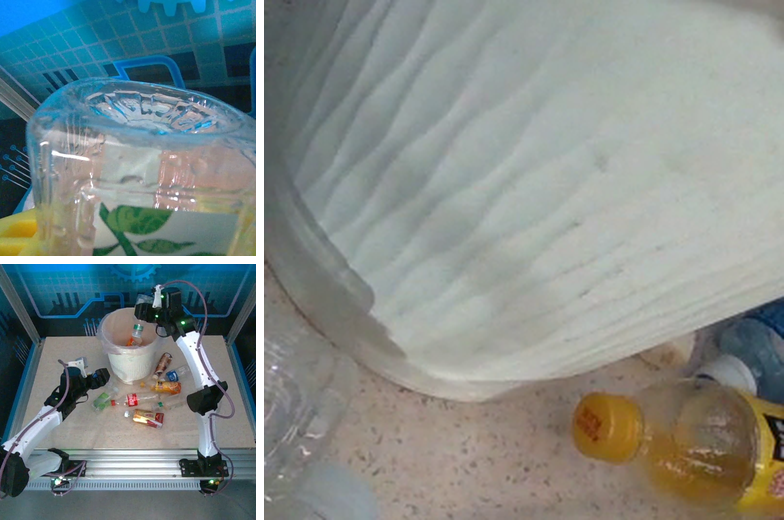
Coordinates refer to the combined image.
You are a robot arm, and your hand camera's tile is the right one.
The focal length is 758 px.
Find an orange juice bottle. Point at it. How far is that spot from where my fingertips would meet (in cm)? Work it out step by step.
Where the fingertips would meet: at (499, 478), depth ≈ 9.3 cm
Orange juice bottle: at (751, 444), depth ≈ 35.9 cm
Forward = object depth - fingertip depth = 35.9 - 9.3 = 26.6 cm
Right of the fingertips ≈ 12.4 cm
Down from the fingertips ≈ 8.3 cm
Straight-line distance = √(forward² + right² + down²) = √(26.6² + 12.4² + 8.3²) = 30.5 cm
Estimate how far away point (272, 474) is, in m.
0.26
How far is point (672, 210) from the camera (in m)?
0.20
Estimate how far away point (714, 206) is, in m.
0.20
